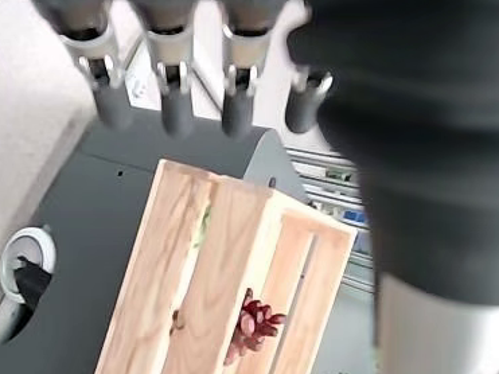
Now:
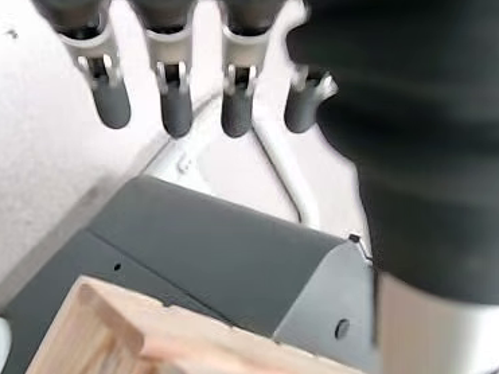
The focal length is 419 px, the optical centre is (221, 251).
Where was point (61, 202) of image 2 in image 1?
[50, 136]
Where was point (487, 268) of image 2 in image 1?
on the gripper
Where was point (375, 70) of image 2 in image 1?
on the gripper
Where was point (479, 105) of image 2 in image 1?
on the gripper
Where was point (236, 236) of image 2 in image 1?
[199, 138]
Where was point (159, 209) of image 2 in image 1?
[135, 129]
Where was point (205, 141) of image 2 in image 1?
[146, 71]
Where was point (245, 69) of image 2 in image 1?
on the gripper
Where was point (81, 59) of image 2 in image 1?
on the gripper
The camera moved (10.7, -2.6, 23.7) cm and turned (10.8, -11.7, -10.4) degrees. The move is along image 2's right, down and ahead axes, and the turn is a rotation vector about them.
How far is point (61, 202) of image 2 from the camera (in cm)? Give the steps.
Same point in image 1: (50, 136)
Lens distortion: small
Corrected for the turn = (50, 136) rotated by (-10.8, 11.7, 10.4) degrees = (162, 203)
Shift in x = 162 - 61 = 101 px
Pixels from centre = 162 - 221 = -59 px
Depth = (focal length * move right - pixels from centre * move ahead) / shift = (419 * 10.7 - (-59) * 23.7) / 101 = (4483.3 - (-1398.3)) / 101 = 5881.6 / 101 = 58.2 cm
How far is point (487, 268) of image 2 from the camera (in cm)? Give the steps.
Same point in image 1: it moves with the camera, so can't triangulate
Depth: about 5.7 cm
